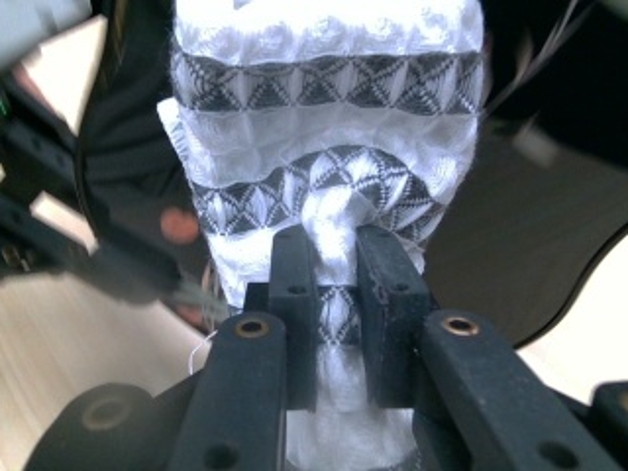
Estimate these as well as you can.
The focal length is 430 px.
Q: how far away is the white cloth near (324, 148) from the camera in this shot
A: It's roughly 10.1 cm from the lens.
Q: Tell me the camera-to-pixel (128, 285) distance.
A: Somewhere near 17.5 cm.
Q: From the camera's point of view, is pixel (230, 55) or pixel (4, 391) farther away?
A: Pixel (4, 391) is more distant.
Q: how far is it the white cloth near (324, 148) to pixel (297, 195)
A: Close to 1.3 cm.
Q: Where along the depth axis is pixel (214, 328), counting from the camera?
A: Pixel (214, 328) sits about 21.9 cm away.
